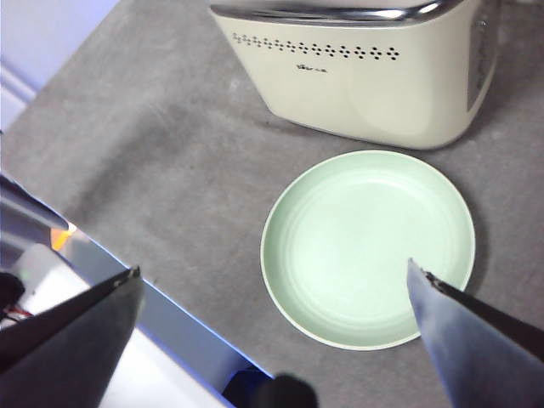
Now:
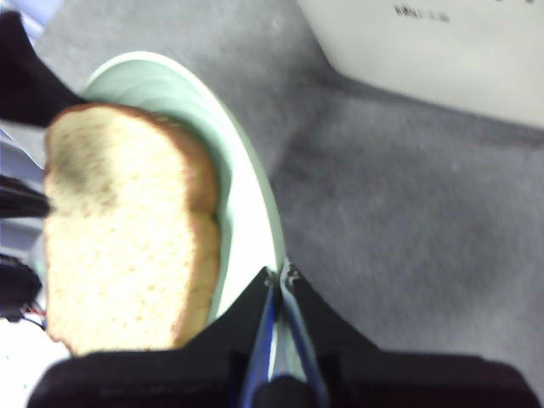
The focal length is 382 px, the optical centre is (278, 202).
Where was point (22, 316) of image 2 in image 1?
[5, 316]
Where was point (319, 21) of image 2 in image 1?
[256, 77]
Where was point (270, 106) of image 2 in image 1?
[227, 141]
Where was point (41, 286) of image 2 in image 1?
[24, 290]
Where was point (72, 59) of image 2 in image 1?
[67, 109]
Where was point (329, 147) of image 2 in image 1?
[268, 168]
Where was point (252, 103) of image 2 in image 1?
[213, 139]
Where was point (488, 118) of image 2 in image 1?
[376, 145]
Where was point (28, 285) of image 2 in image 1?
[14, 289]
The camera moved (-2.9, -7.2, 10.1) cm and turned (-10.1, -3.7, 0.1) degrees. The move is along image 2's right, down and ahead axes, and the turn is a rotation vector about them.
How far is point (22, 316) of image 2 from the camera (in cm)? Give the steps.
Match in image 1: (5, 316)
Lens distortion: small
With the camera's turn undone = (5, 316) rotated by (10.1, 3.7, -0.1) degrees = (49, 243)
Parallax in y = 243 − 316 = -73 px
Pixels from centre = 243 − 202 = 41 px
Depth = (focal length × move down − pixels from centre × move ahead) ÷ parallax = (382 × (-7.2) − 41 × 10.1) ÷ (-73) = (-2750.4 − 414.1) ÷ (-73) = -3164.5 ÷ (-73) = 43.3 cm
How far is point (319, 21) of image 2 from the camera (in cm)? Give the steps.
Match in image 1: (256, 77)
Lens distortion: small
With the camera's turn undone = (256, 77) rotated by (10.1, 3.7, -0.1) degrees = (280, -3)
Parallax in x = 280 − 319 = -39 px
Pixels from centre = 280 − 278 = 2 px
Depth = (focal length × move right − pixels from centre × move ahead) ÷ parallax = (382 × (-2.9) − 2 × 10.1) ÷ (-39) = (-1107.8 − 20.2) ÷ (-39) = -1128 ÷ (-39) = 28.9 cm
